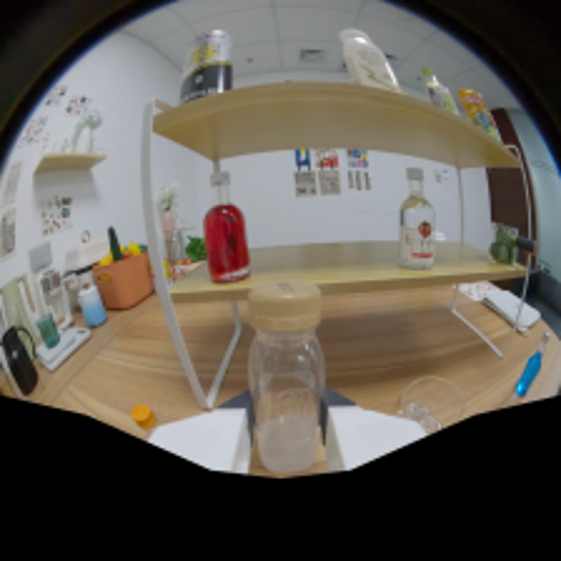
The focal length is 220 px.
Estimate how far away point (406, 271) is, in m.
0.18
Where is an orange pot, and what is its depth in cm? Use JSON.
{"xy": [121, 284], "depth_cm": 52.0}
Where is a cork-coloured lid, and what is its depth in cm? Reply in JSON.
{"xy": [276, 306], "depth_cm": 8.7}
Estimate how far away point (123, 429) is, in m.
0.17
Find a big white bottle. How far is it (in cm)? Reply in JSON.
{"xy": [416, 214], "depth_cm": 16.3}
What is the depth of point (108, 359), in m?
0.31
